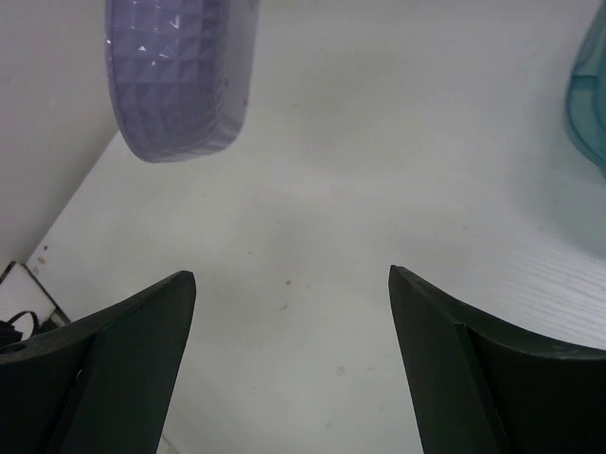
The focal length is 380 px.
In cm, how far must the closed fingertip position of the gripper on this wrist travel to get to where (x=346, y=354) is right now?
21.8

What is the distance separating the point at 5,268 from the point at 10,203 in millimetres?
123

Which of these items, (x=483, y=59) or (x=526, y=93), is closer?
(x=526, y=93)

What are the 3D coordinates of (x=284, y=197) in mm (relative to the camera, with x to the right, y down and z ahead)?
(-24, -39, 452)

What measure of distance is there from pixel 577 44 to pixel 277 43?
0.403m

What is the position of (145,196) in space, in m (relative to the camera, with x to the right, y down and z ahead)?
(-0.250, -0.053, 0.586)

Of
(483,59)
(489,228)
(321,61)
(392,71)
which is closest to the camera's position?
(489,228)

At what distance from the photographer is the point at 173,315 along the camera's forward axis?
0.407 feet

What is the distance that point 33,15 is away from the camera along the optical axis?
24.28 inches

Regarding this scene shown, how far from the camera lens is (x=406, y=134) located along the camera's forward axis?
1.342ft

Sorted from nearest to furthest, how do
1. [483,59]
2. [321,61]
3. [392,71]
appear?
[483,59]
[392,71]
[321,61]

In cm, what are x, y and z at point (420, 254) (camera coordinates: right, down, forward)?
(10.8, 2.3, 34.7)

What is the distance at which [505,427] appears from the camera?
0.214 feet

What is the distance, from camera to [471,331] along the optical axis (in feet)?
0.269

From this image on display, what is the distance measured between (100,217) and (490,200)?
0.582m

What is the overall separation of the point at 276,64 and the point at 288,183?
22.6 centimetres

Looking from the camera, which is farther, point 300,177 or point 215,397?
point 300,177

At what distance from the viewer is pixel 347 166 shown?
1.404ft

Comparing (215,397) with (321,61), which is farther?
(321,61)

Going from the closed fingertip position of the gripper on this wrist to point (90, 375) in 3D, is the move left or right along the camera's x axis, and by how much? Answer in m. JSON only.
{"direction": "left", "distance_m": 0.039}

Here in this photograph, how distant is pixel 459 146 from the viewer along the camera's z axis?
0.374 m

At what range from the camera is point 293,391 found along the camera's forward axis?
349 mm

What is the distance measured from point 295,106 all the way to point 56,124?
1.569 ft

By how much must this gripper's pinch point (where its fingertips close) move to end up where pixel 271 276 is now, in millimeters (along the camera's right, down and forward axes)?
(-32, 32, 264)

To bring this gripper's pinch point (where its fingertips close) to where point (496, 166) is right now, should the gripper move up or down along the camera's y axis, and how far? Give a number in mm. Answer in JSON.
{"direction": "up", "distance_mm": 78}

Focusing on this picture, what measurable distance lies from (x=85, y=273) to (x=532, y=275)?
1.941 ft

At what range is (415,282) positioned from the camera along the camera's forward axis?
0.122 meters
